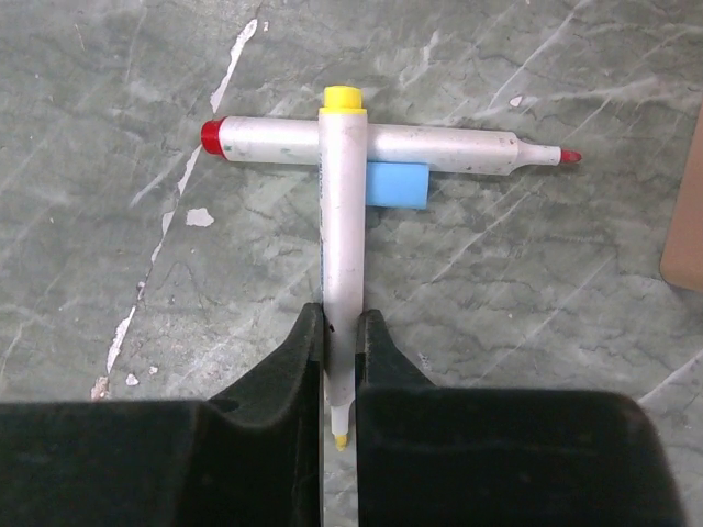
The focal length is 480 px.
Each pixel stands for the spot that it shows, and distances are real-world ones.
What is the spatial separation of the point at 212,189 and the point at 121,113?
38 mm

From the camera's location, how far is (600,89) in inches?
5.53

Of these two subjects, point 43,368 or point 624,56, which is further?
point 43,368

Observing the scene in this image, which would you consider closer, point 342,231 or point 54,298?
point 342,231

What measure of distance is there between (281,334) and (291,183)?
0.049 metres

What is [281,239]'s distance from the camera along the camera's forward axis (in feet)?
0.503

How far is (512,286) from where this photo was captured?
149 mm

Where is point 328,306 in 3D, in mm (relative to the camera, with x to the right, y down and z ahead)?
(-7, 13, 143)

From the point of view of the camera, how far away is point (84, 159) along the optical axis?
0.512 ft

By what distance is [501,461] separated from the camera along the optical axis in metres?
0.031

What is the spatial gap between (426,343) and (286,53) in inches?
3.98

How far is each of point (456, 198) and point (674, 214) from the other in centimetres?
6.6

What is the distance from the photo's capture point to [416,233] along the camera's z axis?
15.0 cm

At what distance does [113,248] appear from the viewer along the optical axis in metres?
0.158

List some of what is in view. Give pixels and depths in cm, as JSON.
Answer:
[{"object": "yellow-tipped pen", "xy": [342, 220], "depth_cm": 13.6}]

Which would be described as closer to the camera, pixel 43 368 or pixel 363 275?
pixel 363 275

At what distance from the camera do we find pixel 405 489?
0.100ft

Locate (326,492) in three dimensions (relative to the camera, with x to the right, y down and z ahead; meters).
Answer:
(-0.004, 0.034, 0.070)
